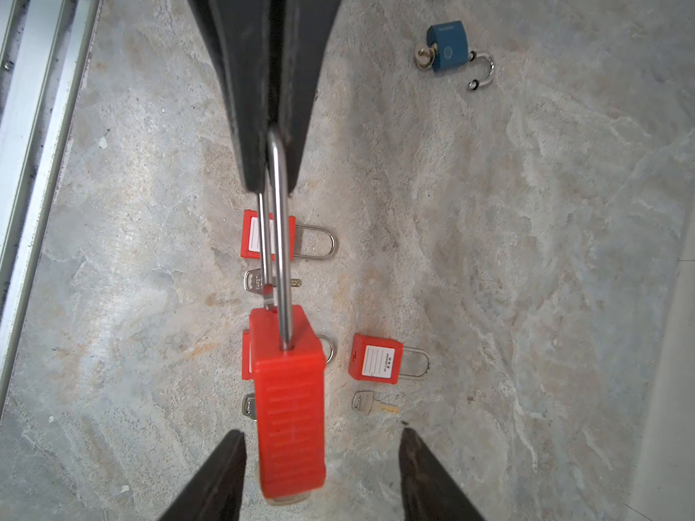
the blue padlock at [447, 46] distance to camera (centimetres) = 32.1
dist the blue padlock at [447, 46] to pixel [488, 414] (centimetres) = 37.4
pixel [253, 99] depth from viewpoint (centimetres) = 6.8
